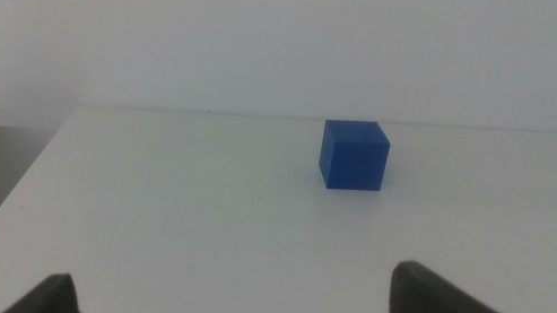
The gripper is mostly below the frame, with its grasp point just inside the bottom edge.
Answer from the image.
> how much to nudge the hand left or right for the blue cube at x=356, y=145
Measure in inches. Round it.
Right by 5in.
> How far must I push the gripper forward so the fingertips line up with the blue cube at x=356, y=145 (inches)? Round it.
13in.
